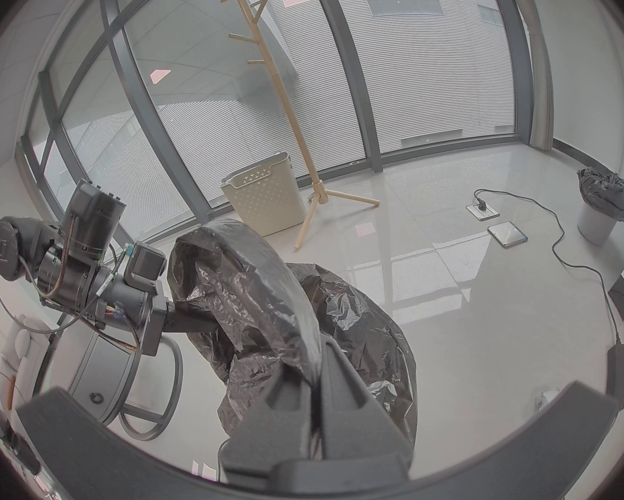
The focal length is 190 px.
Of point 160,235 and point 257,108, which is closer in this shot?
point 257,108

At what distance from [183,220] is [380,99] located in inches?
79.14

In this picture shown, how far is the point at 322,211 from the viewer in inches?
40.79

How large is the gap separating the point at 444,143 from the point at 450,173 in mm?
416

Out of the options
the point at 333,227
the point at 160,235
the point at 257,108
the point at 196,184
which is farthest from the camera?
the point at 160,235

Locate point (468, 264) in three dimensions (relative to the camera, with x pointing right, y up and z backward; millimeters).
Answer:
(517, -51, -507)

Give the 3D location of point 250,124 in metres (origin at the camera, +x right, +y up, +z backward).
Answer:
(-0.438, 0.878, -1.120)

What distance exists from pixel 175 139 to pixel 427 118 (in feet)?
6.321

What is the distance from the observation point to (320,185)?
865 millimetres

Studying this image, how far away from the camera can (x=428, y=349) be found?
1.291 ft

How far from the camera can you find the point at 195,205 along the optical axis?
4.612 ft

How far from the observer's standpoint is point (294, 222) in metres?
1.000

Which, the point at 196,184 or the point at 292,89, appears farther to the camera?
the point at 196,184

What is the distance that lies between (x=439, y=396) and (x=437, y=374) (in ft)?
0.174

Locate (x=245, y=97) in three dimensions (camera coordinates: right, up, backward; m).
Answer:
(-0.455, 1.020, -0.993)

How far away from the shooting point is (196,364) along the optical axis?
0.558 metres

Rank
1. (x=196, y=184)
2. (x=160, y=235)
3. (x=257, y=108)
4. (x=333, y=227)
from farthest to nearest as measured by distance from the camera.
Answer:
1. (x=160, y=235)
2. (x=196, y=184)
3. (x=257, y=108)
4. (x=333, y=227)

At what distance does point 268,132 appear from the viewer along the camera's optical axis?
45.83 inches

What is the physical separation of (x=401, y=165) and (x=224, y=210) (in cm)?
141.9

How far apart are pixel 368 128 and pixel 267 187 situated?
753 millimetres

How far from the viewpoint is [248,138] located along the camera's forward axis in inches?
46.77

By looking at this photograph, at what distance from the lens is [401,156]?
1.173 metres

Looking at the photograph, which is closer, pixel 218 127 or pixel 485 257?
pixel 485 257
